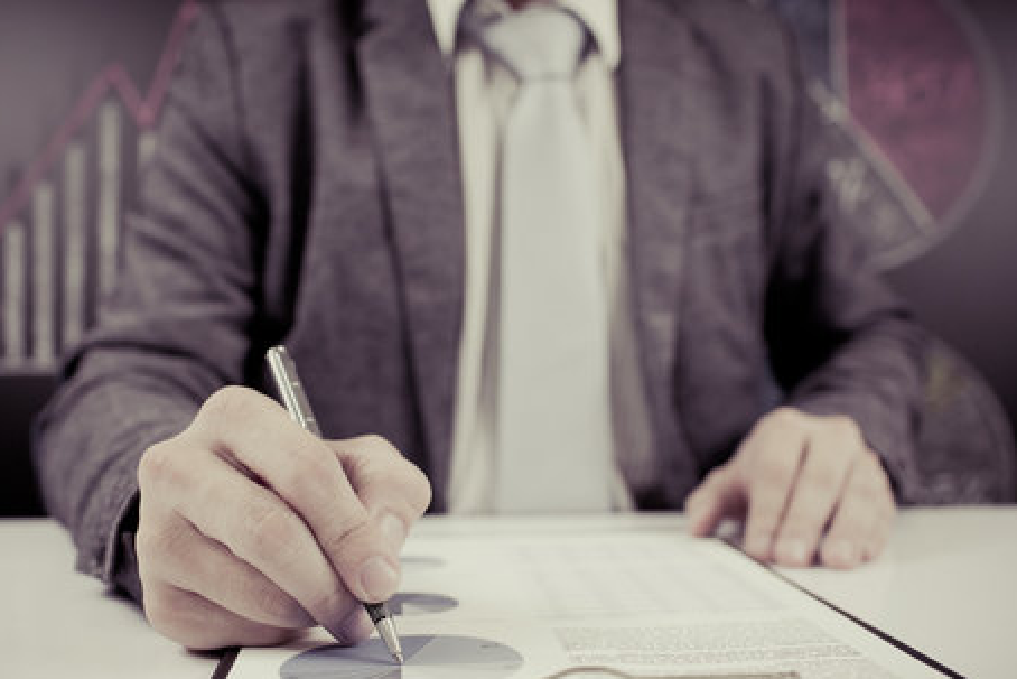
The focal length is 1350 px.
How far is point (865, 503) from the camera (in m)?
0.57
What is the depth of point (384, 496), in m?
0.42
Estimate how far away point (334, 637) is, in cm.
41.2
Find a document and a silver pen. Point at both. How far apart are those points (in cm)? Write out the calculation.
Document: pixel (570, 626), depth ~ 42.3 cm
Silver pen: pixel (312, 426), depth ~ 45.0 cm
Gap across the image ~ 10.5 cm
Depth gap = 45.0 - 42.3 = 2.7 cm
Distance = sqrt(gap across the image**2 + depth gap**2) = sqrt(10.5**2 + 2.7**2) = 10.8 cm
